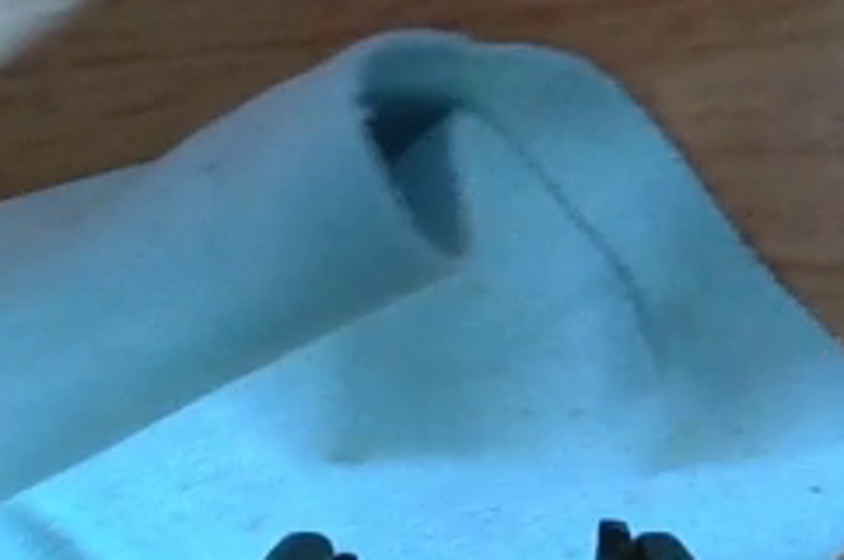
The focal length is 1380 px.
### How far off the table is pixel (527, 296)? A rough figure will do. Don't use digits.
Zero centimetres.

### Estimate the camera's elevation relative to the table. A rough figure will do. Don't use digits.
Seven centimetres.

